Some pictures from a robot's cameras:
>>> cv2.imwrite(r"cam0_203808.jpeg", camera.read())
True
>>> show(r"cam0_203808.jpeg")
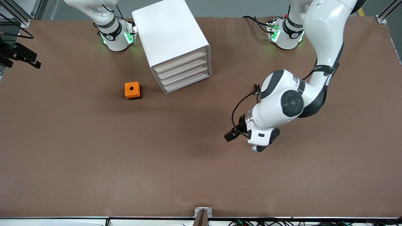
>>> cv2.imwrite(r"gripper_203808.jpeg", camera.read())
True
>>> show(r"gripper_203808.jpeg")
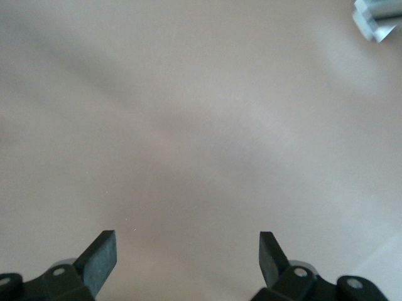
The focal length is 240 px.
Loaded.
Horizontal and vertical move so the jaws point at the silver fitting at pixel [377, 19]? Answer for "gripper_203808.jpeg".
right: 0.259 meters and up: 0.237 meters

